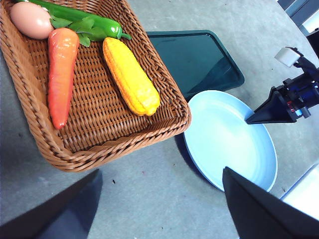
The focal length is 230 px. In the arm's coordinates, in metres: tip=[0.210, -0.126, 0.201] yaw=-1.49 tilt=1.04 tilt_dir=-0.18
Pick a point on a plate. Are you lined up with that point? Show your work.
Plate: pixel (224, 134)
Spot straight below the gripper: (101, 232)
Offset right in the image: about 0.199 m
Offset up in the image: about 0.177 m
Image right, in the arm's axes = (cos(yaw), sin(yaw)) = (cos(-1.49), sin(-1.49)) = (0.081, -0.997)
Image up, in the arm's axes = (-sin(yaw), cos(yaw)) = (0.997, 0.081)
Move = offset right * image right + offset up * image up = 0.199 * (0.081, -0.997) + 0.177 * (0.997, 0.081) = (0.193, -0.184) m
Goal = tip + move = (0.210, -0.126) + (0.193, -0.184) = (0.403, -0.310) m
Length of the move = sqrt(0.193^2 + (-0.184)^2) = 0.267 m
Lined up (within 0.02 m)? 0.267 >= 0.02, so no
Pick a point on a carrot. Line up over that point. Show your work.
Carrot: pixel (60, 72)
Spot straight below the gripper: (101, 232)
Offset right in the image: about -0.088 m
Offset up in the image: about 0.168 m
Image right, in the arm's axes = (cos(yaw), sin(yaw)) = (cos(-1.49), sin(-1.49)) = (0.081, -0.997)
Image up, in the arm's axes = (-sin(yaw), cos(yaw)) = (0.997, 0.081)
Move = offset right * image right + offset up * image up = -0.088 * (0.081, -0.997) + 0.168 * (0.997, 0.081) = (0.160, 0.101) m
Goal = tip + move = (0.210, -0.126) + (0.160, 0.101) = (0.370, -0.025) m
Length of the move = sqrt(0.160^2 + 0.101^2) = 0.189 m
Lined up before moving (within 0.02 m)? 0.189 >= 0.02, so no
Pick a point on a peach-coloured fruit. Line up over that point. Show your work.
Peach-coloured fruit: pixel (30, 19)
Spot straight below the gripper: (101, 232)
Offset right in the image: about -0.142 m
Offset up in the image: about 0.233 m
Image right, in the arm's axes = (cos(yaw), sin(yaw)) = (cos(-1.49), sin(-1.49)) = (0.081, -0.997)
Image up, in the arm's axes = (-sin(yaw), cos(yaw)) = (0.997, 0.081)
Move = offset right * image right + offset up * image up = -0.142 * (0.081, -0.997) + 0.233 * (0.997, 0.081) = (0.221, 0.160) m
Goal = tip + move = (0.210, -0.126) + (0.221, 0.160) = (0.431, 0.034) m
Length of the move = sqrt(0.221^2 + 0.160^2) = 0.273 m
Lined up before moving (within 0.02 m)? 0.273 >= 0.02, so no
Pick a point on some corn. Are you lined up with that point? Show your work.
Corn: pixel (130, 77)
Spot straight below the gripper: (101, 232)
Offset right in the image: about -0.001 m
Offset up in the image: about 0.184 m
Image right, in the arm's axes = (cos(yaw), sin(yaw)) = (cos(-1.49), sin(-1.49)) = (0.081, -0.997)
Image up, in the arm's axes = (-sin(yaw), cos(yaw)) = (0.997, 0.081)
Move = offset right * image right + offset up * image up = -0.001 * (0.081, -0.997) + 0.184 * (0.997, 0.081) = (0.183, 0.016) m
Goal = tip + move = (0.210, -0.126) + (0.183, 0.016) = (0.393, -0.110) m
Length of the move = sqrt(0.183^2 + 0.016^2) = 0.184 m
Lined up (within 0.02 m)? 0.184 >= 0.02, so no
